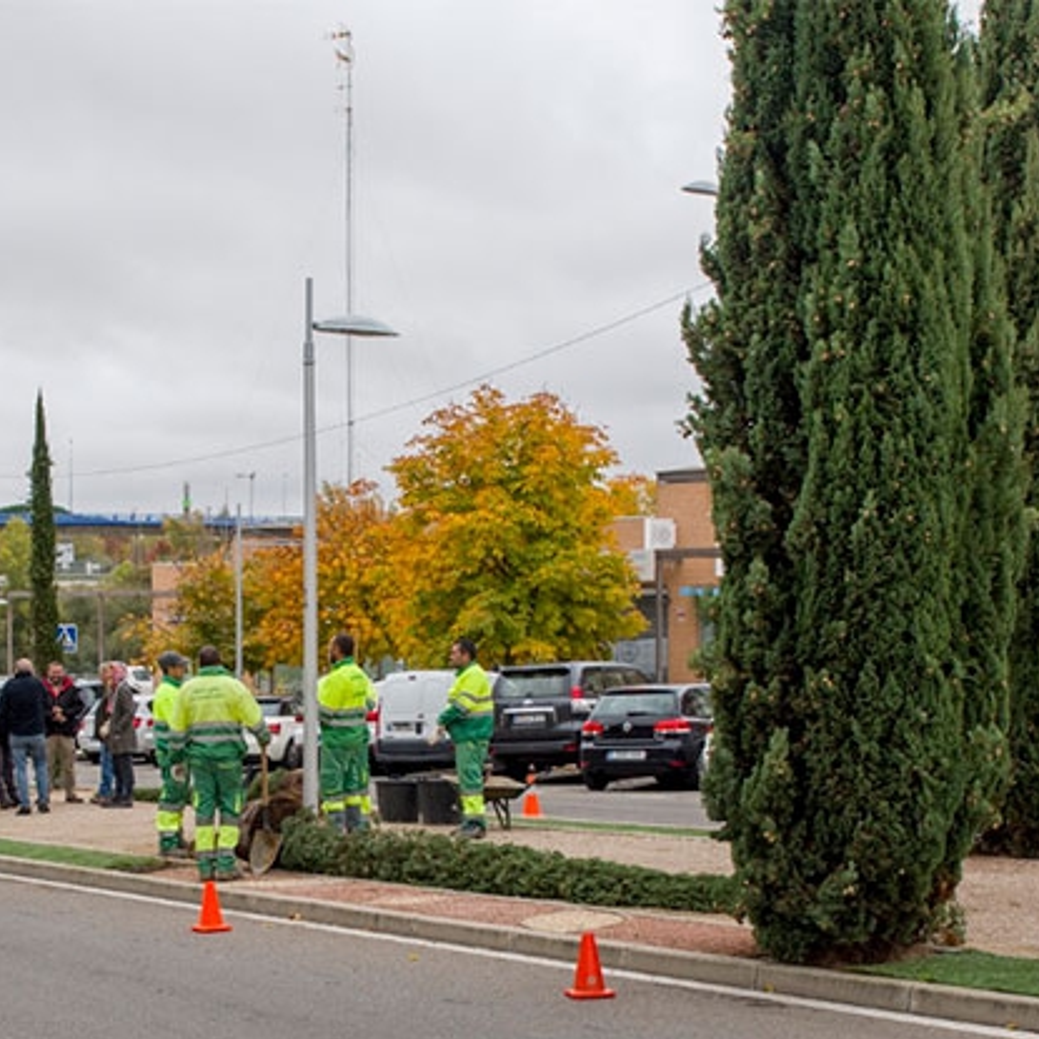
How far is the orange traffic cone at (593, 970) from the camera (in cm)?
963.3
